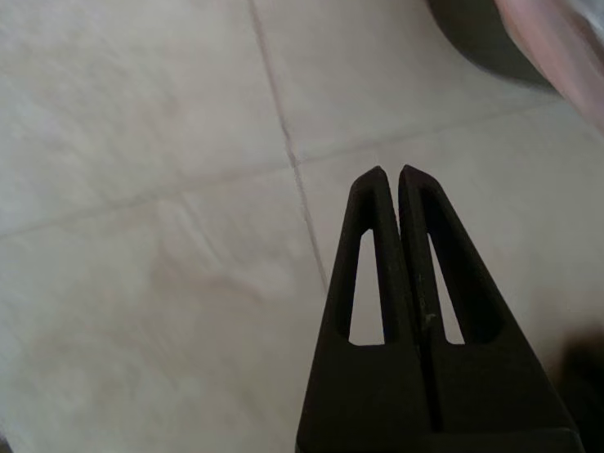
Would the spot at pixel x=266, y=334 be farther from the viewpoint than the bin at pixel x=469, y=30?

Yep

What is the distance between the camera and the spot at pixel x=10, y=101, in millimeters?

392 millimeters

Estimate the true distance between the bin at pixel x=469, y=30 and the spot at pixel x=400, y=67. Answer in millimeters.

58 millimeters

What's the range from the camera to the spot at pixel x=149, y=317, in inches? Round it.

18 inches

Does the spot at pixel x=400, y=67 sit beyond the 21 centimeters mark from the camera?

Yep

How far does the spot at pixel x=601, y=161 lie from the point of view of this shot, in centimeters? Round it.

41 centimeters

